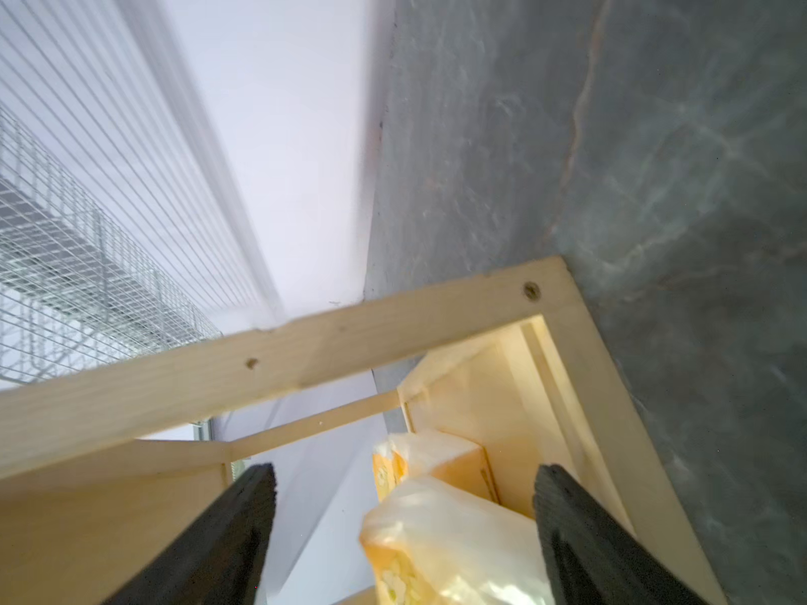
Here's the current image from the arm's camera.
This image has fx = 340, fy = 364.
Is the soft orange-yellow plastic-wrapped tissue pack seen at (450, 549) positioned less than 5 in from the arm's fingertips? Yes
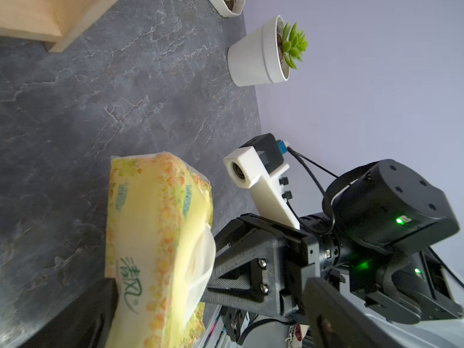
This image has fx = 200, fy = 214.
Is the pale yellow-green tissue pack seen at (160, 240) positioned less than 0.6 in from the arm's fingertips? No
